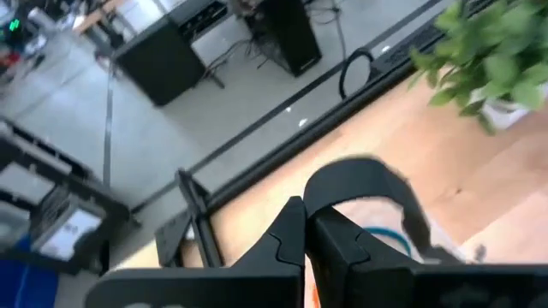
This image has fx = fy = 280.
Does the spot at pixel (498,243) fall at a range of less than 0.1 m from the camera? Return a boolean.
False

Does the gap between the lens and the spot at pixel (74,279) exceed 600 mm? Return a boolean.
True

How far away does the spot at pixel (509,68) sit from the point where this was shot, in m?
0.224 m

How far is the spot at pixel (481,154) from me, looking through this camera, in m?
0.306 m

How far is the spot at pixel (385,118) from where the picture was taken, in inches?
15.2 in

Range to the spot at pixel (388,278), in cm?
4.3 cm

